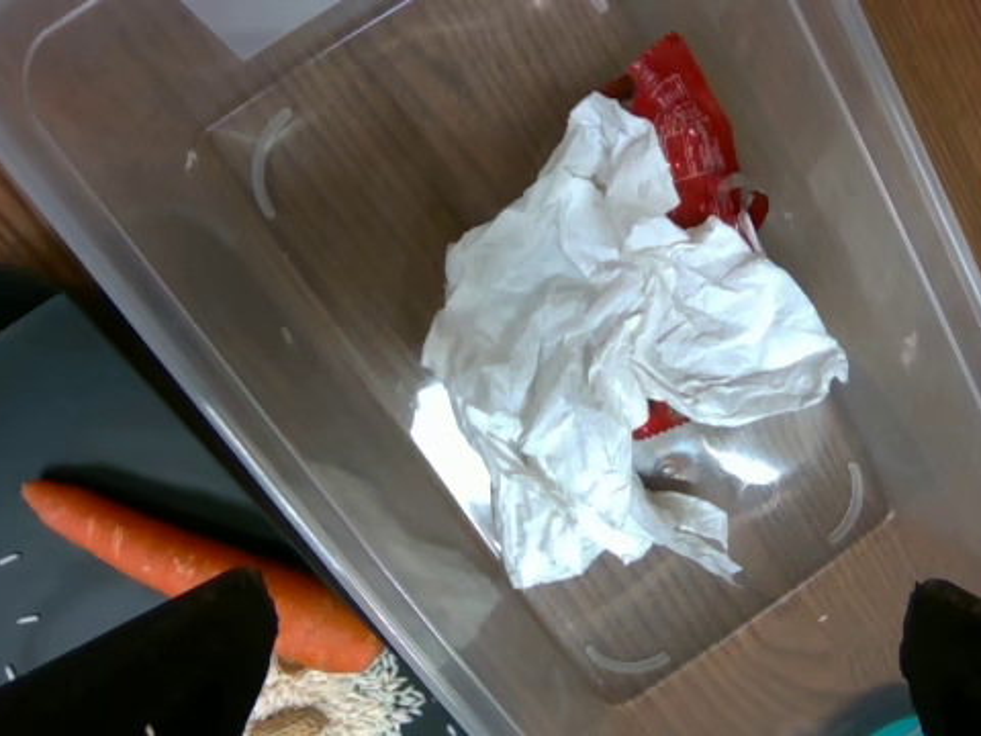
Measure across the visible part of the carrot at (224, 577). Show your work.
True size ~ 13.2 cm
Edges: (38, 480), (375, 657)
Size in the image = sqrt((375 - 38)**2 + (657 - 480)**2) = 381 px
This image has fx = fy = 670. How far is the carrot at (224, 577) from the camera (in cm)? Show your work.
Distance = focal length * true size / size in the image = 670 * 13.2 / 381 = 23.2 cm
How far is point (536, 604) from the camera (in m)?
0.282
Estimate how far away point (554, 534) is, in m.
0.250
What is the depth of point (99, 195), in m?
0.224
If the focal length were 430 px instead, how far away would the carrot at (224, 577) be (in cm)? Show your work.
Distance = focal length * true size / size in the image = 430 * 13.2 / 381 = 14.9 cm
